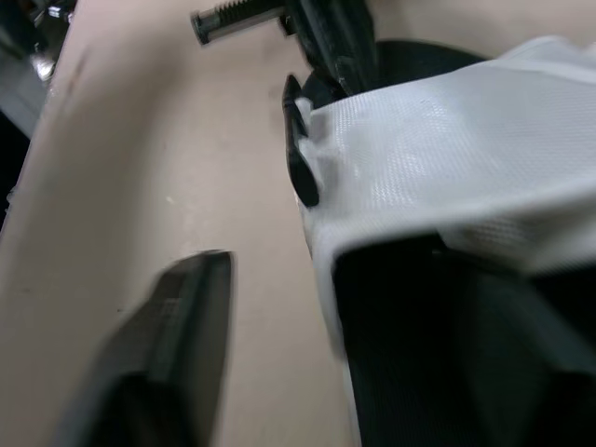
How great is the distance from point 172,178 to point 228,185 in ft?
0.112

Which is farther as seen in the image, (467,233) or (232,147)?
(232,147)

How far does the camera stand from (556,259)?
76 mm

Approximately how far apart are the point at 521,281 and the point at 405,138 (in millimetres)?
47

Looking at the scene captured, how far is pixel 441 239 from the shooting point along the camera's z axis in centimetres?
8.4

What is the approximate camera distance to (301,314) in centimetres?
13.0

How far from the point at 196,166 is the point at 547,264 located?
0.162 metres

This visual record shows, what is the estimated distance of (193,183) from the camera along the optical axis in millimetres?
184

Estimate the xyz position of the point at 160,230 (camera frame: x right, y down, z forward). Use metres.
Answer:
(-0.065, 0.002, 0.171)

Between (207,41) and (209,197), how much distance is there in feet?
0.263

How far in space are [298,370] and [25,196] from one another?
7.61 inches

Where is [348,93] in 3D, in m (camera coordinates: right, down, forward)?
(0.017, -0.045, 0.123)

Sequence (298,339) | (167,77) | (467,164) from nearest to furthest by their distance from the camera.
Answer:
1. (467,164)
2. (298,339)
3. (167,77)

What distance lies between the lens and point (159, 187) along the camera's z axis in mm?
188

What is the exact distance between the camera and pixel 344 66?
126 millimetres

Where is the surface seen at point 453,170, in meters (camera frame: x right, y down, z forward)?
(0.037, -0.013, 0.087)

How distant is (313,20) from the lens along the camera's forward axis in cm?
13.4

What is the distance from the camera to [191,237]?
0.165 m

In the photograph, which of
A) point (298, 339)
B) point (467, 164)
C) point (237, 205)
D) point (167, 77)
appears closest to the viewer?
point (467, 164)

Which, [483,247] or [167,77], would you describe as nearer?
[483,247]

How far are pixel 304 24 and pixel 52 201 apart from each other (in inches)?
6.49

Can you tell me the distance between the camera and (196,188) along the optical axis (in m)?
0.181

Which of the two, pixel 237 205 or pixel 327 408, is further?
pixel 237 205
